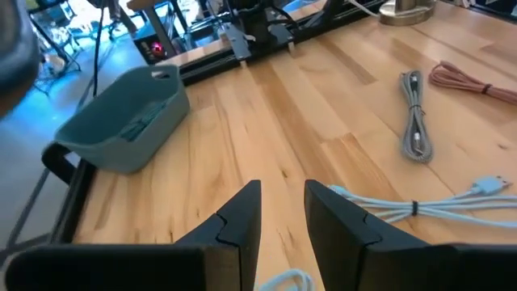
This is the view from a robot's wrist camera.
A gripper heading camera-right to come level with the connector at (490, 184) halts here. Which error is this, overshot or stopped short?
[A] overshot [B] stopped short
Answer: B
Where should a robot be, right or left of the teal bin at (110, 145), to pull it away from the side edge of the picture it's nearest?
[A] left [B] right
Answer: B
